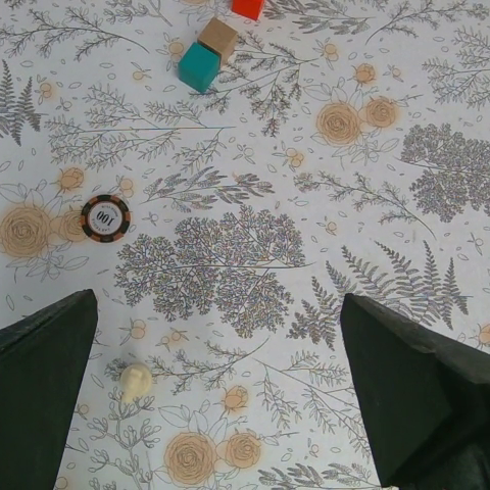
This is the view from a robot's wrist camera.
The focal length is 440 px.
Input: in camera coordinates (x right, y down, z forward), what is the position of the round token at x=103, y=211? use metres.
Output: (-0.098, -0.031, 0.356)
